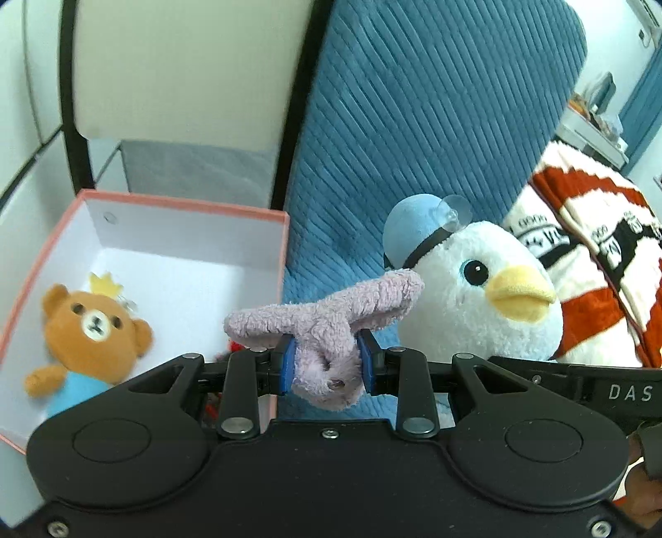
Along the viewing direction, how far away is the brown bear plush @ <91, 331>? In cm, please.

26.2 cm

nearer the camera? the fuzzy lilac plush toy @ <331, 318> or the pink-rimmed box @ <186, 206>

the fuzzy lilac plush toy

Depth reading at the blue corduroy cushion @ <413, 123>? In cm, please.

36.0 cm

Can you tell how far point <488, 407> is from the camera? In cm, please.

6.2 cm

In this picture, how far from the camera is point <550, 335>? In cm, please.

20.9 cm

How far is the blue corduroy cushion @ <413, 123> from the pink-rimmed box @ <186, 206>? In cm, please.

31.6 cm

